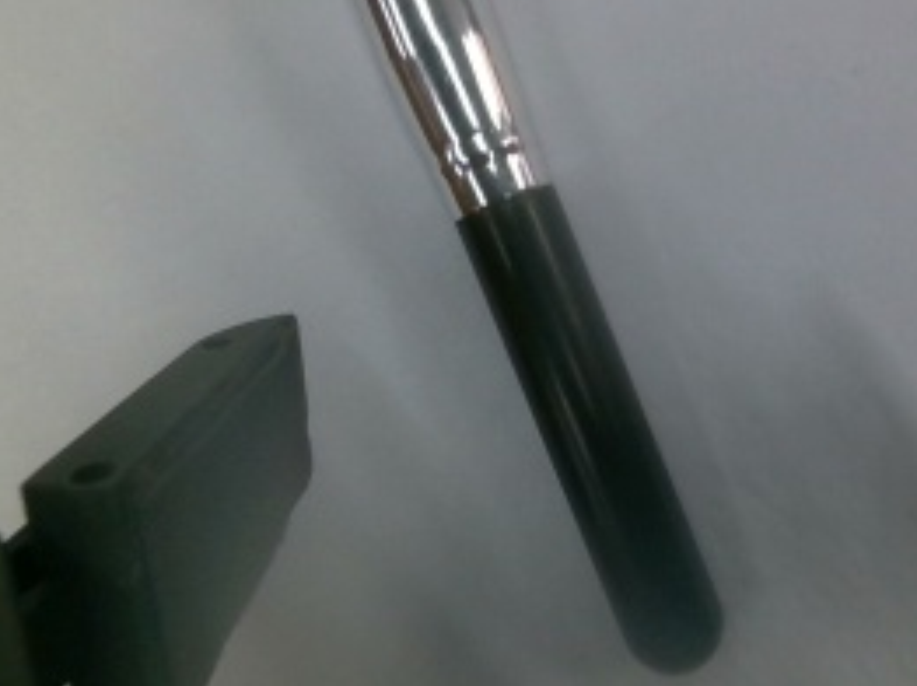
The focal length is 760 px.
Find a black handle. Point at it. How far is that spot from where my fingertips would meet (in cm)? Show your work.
Where the fingertips would meet: pixel (622, 344), depth: about 11.2 cm
Black handle: pixel (519, 239), depth: about 11.4 cm
Forward = object depth - fingertip depth = 11.4 - 11.2 = 0.2 cm
Right of the fingertips: about -1.5 cm
Down from the fingertips: about -1.6 cm
Straight-line distance = sqrt(forward^2 + right^2 + down^2) = sqrt(0.2^2 + (-1.5)^2 + (-1.6)^2) = 2.2 cm
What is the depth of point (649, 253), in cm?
12.9
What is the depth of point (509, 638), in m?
0.136
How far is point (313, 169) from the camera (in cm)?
13.2
